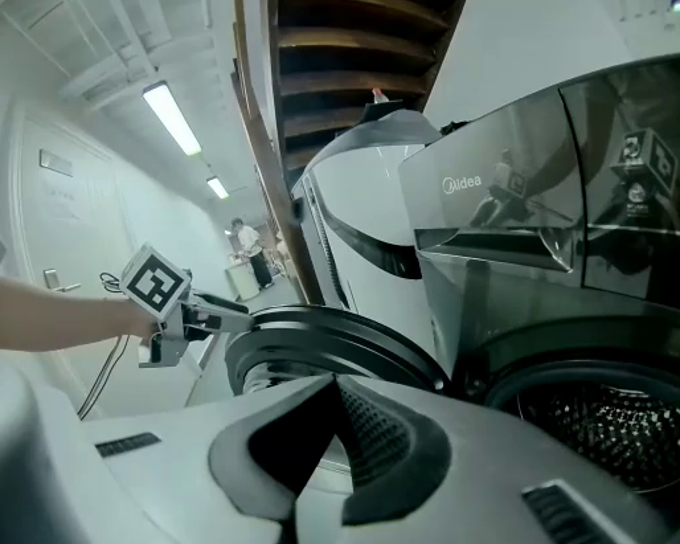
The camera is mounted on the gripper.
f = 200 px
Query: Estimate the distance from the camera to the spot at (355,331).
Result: I'd estimate 0.252 m.
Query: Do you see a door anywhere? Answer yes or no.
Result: yes
